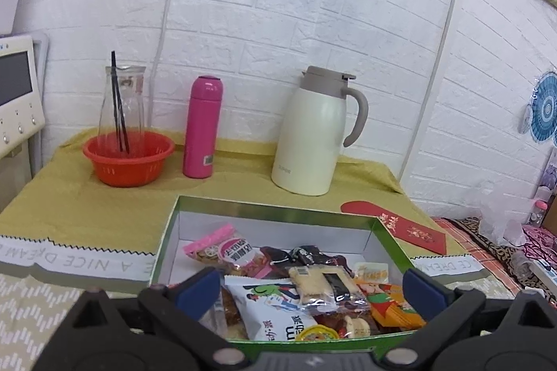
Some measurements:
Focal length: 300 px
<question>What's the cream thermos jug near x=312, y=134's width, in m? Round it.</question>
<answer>0.15</answer>
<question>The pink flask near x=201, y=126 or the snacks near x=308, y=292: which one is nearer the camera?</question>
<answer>snacks</answer>
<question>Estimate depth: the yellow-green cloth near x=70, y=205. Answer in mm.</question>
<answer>339</answer>
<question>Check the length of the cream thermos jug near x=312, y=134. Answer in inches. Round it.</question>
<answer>10</answer>
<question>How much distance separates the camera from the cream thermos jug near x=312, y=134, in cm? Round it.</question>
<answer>56</answer>
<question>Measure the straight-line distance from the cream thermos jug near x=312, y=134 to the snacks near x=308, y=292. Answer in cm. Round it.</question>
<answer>36</answer>
